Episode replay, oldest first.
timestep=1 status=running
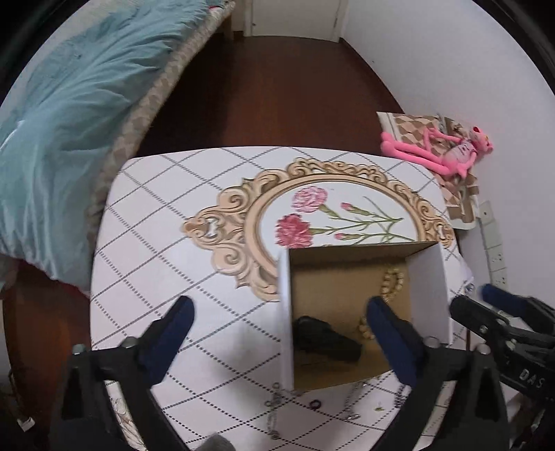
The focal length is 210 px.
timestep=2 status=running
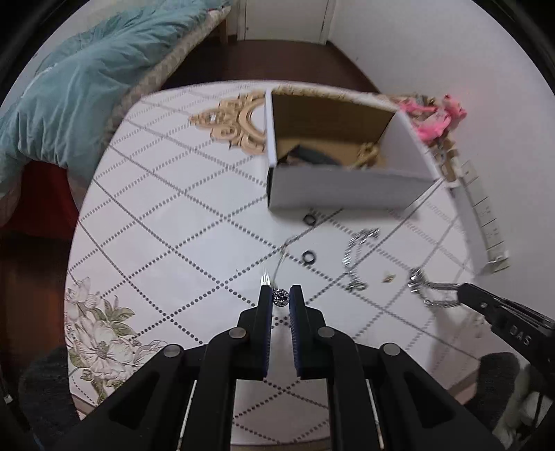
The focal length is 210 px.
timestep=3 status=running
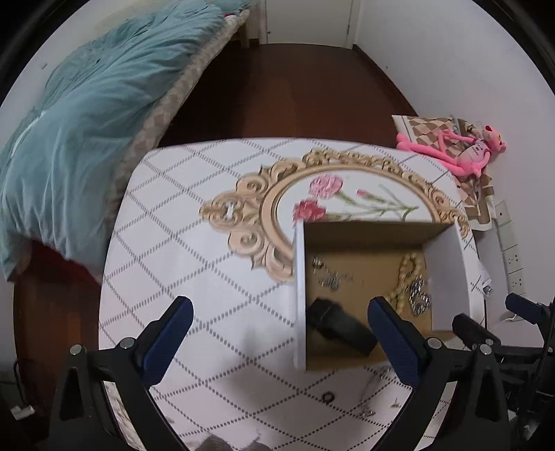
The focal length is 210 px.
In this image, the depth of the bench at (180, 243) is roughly 240 mm.
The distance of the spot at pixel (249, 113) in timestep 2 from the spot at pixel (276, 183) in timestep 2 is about 182 mm.
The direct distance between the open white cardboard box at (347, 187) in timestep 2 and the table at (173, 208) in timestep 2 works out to 182 mm.
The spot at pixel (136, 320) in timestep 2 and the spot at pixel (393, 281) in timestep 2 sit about 271 mm from each other.
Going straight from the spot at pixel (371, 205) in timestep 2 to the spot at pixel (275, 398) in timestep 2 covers 228 mm.
